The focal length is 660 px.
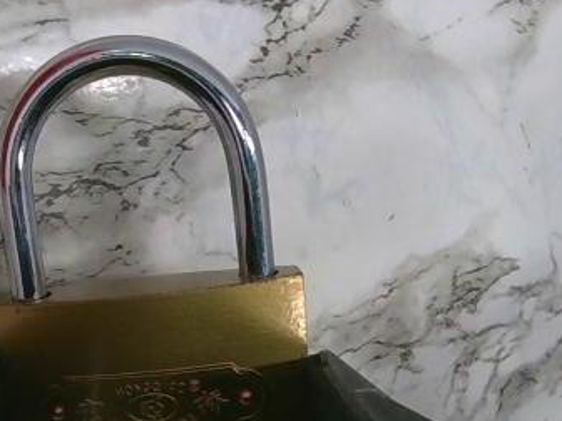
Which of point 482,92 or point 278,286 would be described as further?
point 482,92

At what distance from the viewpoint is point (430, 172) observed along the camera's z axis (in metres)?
0.232

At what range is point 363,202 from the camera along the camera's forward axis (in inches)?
8.40

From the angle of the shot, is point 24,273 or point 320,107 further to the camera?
point 320,107

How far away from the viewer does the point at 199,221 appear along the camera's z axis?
17.6cm

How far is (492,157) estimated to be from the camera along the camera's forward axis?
253 mm

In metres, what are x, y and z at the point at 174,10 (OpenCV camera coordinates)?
(-0.027, -0.050, 0.168)

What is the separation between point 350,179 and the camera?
0.686ft

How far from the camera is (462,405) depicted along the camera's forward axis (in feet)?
0.834

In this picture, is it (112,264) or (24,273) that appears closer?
(24,273)

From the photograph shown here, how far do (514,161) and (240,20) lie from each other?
13.1 cm

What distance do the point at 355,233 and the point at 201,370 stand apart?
93 millimetres

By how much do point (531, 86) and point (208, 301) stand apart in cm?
18.2

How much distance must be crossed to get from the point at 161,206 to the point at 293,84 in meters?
0.054

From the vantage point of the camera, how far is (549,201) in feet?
0.912

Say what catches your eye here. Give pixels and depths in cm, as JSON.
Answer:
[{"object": "padlock", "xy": [144, 314], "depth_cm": 12.9}]

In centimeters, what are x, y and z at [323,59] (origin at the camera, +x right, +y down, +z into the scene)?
(1.2, -4.3, 20.0)

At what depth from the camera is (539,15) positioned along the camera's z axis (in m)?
0.264
